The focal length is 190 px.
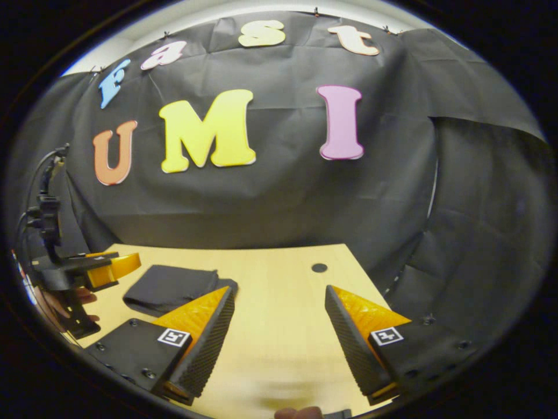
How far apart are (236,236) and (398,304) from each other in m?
0.949

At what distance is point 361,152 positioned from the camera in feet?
1.873

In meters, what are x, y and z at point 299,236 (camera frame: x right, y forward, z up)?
(0.079, 0.698, -0.116)

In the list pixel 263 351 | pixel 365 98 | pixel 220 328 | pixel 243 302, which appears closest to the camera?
pixel 220 328

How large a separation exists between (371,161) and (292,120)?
0.316 meters

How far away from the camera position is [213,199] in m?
0.608

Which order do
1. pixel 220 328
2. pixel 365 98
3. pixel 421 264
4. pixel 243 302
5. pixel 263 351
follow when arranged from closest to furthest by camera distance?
pixel 220 328
pixel 263 351
pixel 243 302
pixel 365 98
pixel 421 264

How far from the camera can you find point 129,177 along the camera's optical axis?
0.563 metres

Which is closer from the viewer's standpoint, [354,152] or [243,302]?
[243,302]

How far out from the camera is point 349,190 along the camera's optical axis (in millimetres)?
629

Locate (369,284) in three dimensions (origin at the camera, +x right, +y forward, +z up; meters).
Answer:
(0.266, 0.458, -0.245)

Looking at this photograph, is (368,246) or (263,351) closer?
(263,351)

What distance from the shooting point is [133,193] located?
0.583 m

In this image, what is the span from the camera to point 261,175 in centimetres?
58.7

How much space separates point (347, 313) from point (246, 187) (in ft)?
1.801

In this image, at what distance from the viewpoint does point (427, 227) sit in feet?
2.077

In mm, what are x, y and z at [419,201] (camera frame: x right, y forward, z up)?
(582, 615, 42)

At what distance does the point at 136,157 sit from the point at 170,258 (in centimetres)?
47.4

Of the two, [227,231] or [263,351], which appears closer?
[263,351]

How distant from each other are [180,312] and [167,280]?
1.520 ft

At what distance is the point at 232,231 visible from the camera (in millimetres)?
668

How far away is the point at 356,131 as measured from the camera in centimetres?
54.5

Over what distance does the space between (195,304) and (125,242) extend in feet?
2.903
